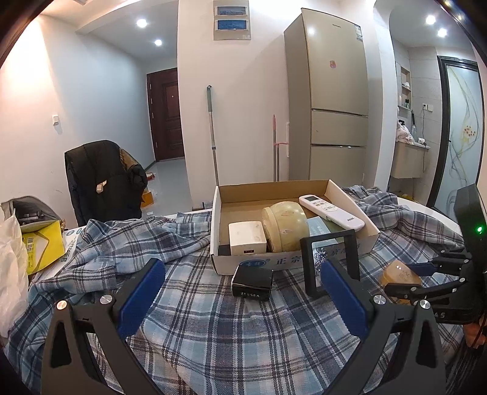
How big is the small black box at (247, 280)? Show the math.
Physical span ~ 4.2 cm
Edge pixels: (231, 278), (272, 284)
Apparent span = sqrt((272 - 231)**2 + (284 - 278)**2) = 41 px
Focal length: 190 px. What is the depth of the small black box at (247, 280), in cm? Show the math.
Depth = focal length * physical span / apparent span = 190 * 4.2 / 41 = 19.5 cm
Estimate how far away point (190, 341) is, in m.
0.14
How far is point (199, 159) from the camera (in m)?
1.59
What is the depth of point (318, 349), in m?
0.13
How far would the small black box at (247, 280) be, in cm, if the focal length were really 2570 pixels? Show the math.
Depth = focal length * physical span / apparent span = 2570 * 4.2 / 41 = 263.3 cm
